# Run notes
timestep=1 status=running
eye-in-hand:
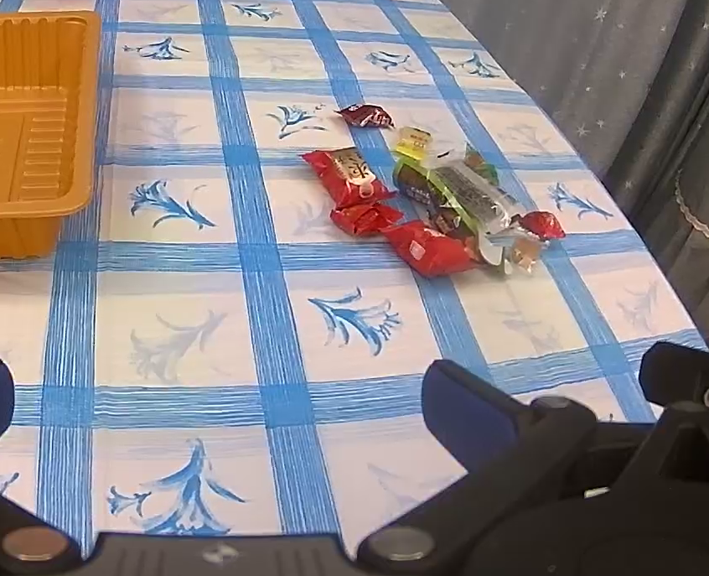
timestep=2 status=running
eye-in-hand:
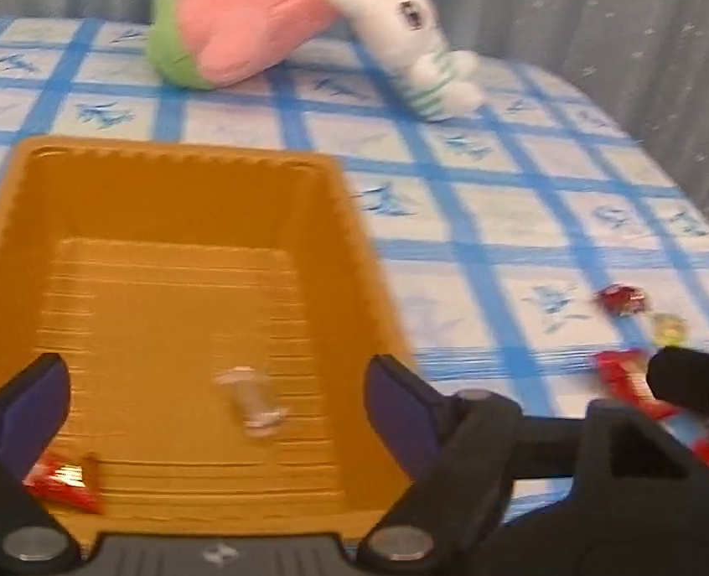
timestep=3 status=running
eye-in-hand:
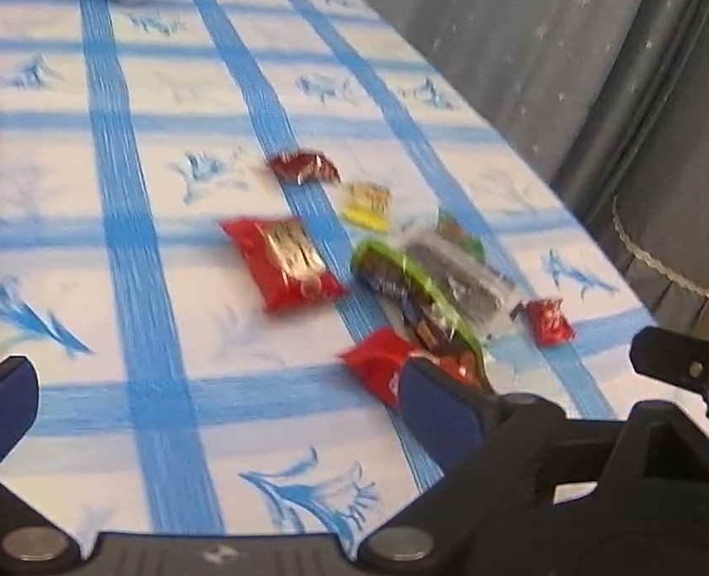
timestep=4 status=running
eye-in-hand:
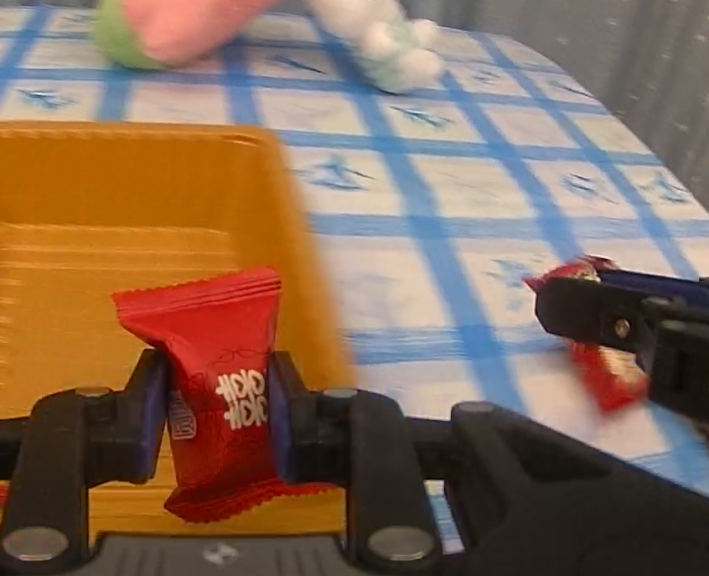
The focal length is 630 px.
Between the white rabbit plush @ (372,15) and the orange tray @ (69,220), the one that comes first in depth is the orange tray.
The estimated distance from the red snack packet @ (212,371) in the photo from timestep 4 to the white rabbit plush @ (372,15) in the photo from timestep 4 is 49 cm.
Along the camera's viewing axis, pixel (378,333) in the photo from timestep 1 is 39 cm out.
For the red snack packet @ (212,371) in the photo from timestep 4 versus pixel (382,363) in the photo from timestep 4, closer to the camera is the red snack packet @ (212,371) in the photo from timestep 4.
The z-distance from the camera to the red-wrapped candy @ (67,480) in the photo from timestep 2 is 25 cm.
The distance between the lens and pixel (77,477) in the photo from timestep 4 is 7 cm.
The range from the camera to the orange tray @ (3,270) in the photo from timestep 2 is 28 cm.
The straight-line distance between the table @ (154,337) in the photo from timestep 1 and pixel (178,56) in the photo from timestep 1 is 34 cm.
